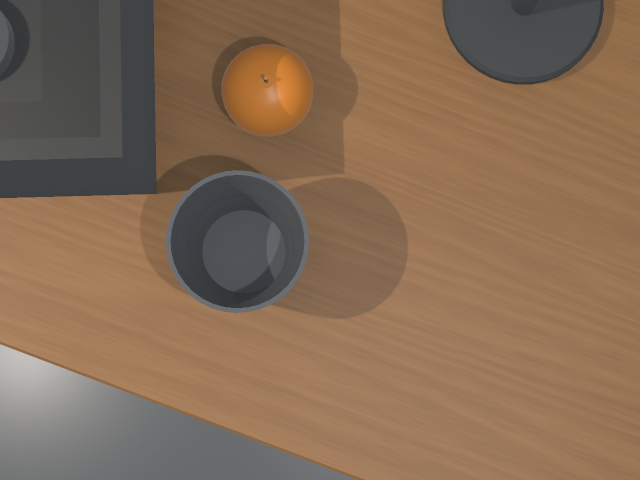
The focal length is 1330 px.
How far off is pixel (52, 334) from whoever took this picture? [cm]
92.9
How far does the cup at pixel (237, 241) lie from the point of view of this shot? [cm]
93.1
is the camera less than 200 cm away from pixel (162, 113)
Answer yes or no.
yes
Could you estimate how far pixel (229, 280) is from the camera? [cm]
92.9
